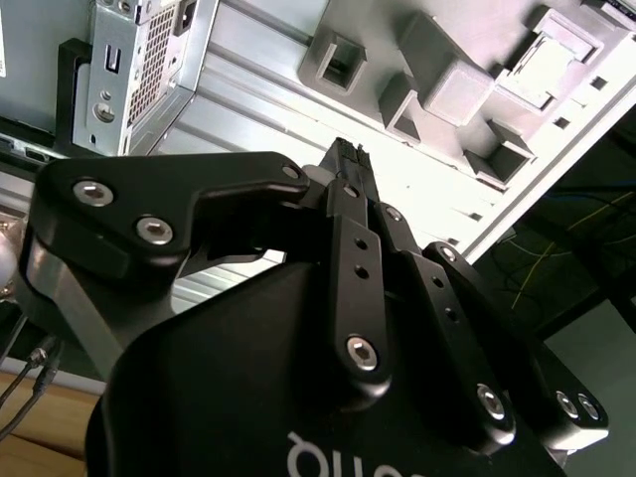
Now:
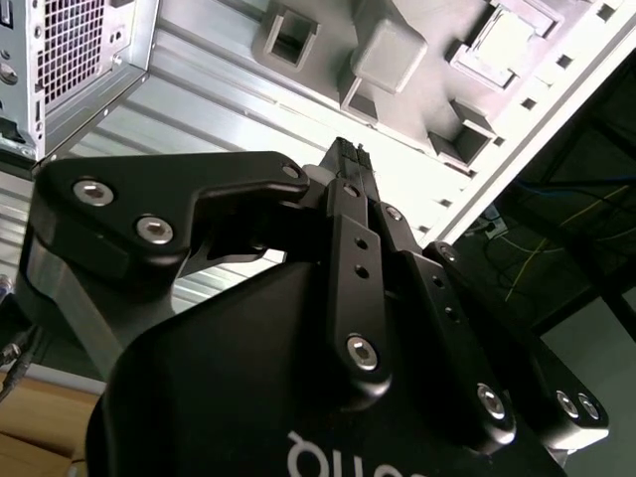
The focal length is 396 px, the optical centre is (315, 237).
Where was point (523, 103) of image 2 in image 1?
[556, 122]
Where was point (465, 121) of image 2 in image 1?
[505, 142]
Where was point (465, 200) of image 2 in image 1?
[495, 214]
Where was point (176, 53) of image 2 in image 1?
[223, 74]
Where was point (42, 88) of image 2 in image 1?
[130, 124]
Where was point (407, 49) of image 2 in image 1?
[477, 87]
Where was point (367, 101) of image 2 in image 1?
[408, 122]
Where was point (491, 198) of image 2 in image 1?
[520, 213]
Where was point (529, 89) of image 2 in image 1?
[563, 110]
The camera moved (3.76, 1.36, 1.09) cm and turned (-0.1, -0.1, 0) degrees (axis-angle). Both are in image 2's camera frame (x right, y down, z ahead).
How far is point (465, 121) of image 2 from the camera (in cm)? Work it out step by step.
Match in image 1: (505, 142)
Lens distortion: small
With the camera's turn undone = (505, 142) rotated by (0.1, 0.1, 0) degrees = (506, 141)
Shift in x = 506 − 465 = 41 px
Pixels from centre = 506 − 315 = 191 px
Depth = (focal length × move right − pixels from centre × move ahead) ÷ shift = (396 × 3.76 − 191 × 1.09) ÷ 41 = (1488.96 − 208.19) ÷ 41 = 1280.77 ÷ 41 = 31.2 cm
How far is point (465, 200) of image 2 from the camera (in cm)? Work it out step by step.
Match in image 1: (495, 214)
Lens distortion: small
With the camera's turn undone = (495, 214) rotated by (0.1, 0.1, 0) degrees = (496, 213)
Shift in x = 496 − 465 = 31 px
Pixels from centre = 496 − 315 = 181 px
Depth = (focal length × move right − pixels from centre × move ahead) ÷ shift = (396 × 3.76 − 181 × 1.09) ÷ 31 = (1488.96 − 197.29) ÷ 31 = 1291.67 ÷ 31 = 41.7 cm
